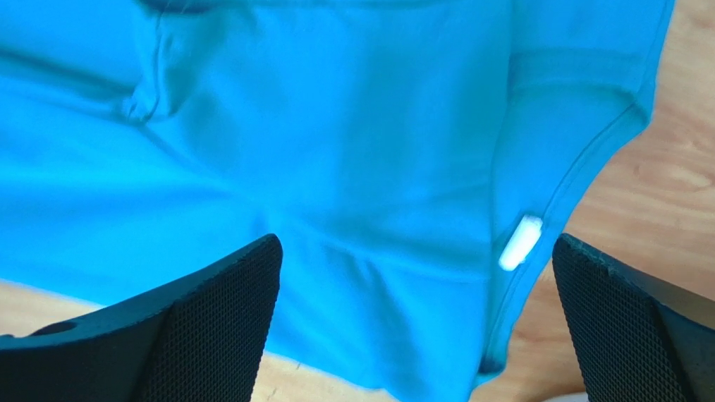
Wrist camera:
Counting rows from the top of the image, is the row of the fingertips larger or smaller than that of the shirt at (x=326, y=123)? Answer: The row number is larger for the fingertips.
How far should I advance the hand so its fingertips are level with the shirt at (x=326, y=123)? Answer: 0.069 meters in the pointing direction.
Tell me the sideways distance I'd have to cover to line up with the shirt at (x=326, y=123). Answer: From here, 0.042 meters to the left.
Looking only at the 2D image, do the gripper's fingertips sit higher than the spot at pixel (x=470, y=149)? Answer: No.
